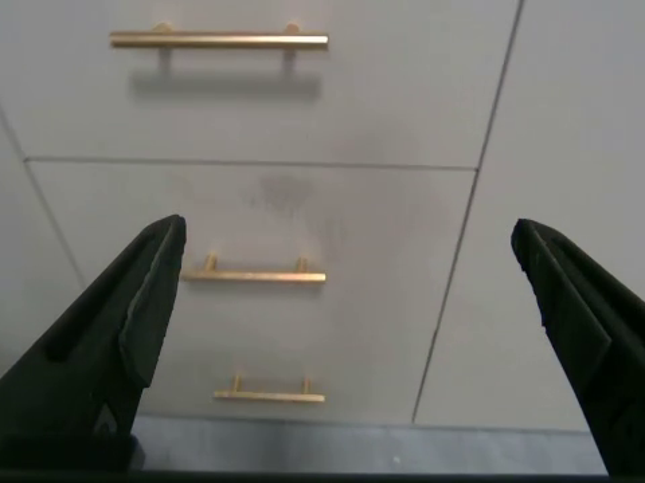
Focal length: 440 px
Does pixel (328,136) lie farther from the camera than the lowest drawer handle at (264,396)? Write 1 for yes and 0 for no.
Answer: 0
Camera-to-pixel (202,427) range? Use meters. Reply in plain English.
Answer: It's roughly 0.747 m from the lens.
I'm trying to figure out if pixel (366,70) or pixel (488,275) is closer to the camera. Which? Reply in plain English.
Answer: It looks like pixel (366,70) is nearer.
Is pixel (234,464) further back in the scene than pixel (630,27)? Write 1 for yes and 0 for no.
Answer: 1
